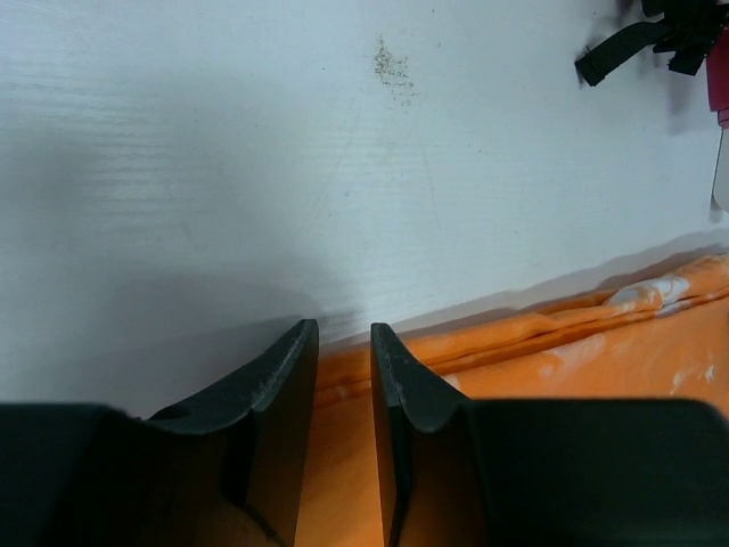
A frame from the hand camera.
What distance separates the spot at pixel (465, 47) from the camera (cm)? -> I'd say 17.7 cm.
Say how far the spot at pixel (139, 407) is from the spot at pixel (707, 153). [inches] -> I get 16.5 in.
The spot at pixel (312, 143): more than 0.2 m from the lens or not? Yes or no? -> No.
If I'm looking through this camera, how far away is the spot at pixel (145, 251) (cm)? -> 12.0 cm.
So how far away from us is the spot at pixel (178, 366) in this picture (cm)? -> Maybe 12.9 cm.
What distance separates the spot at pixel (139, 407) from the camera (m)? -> 0.124 m.
